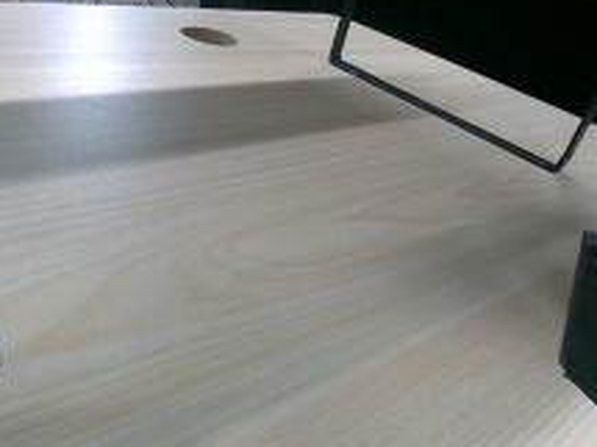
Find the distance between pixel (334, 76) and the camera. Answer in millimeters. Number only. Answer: 491
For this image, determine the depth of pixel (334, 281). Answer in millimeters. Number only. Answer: 240
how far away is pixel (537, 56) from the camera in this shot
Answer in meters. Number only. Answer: 1.053
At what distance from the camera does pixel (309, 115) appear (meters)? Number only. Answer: 0.398
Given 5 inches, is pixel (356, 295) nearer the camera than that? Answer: No
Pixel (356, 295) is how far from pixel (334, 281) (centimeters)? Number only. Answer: 1.0
